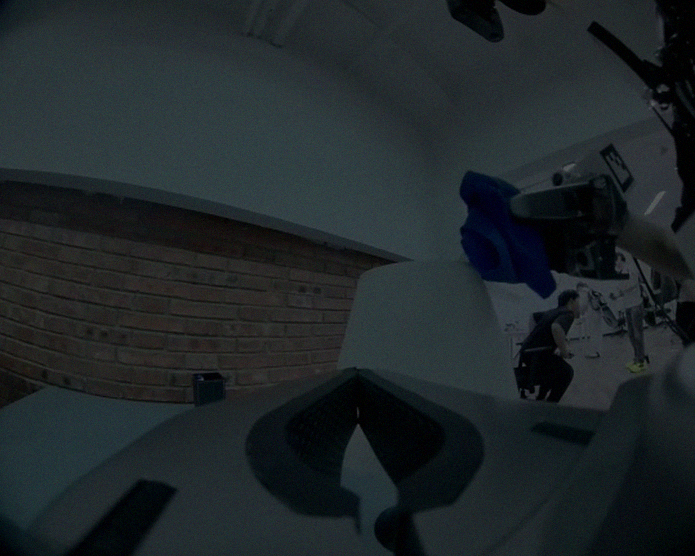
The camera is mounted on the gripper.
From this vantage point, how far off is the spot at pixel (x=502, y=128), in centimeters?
Around 114.4 cm.
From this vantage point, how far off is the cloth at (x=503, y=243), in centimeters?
Around 14.8 cm.
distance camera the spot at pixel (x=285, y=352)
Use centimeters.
Around 75.1 cm.
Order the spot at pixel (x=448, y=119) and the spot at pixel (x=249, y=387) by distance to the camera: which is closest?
The spot at pixel (x=249, y=387).
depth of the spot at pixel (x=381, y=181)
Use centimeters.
Around 111.1 cm.
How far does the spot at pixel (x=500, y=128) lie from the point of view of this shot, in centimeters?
Around 115.3 cm.
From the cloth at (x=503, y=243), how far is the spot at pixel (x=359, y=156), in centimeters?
Around 112.0 cm.
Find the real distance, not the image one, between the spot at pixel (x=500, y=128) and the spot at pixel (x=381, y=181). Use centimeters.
Around 133.8 cm.
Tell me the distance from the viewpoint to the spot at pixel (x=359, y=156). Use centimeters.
Around 103.0 cm.
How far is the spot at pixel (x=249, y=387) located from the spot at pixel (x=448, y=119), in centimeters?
Around 265.5 cm.
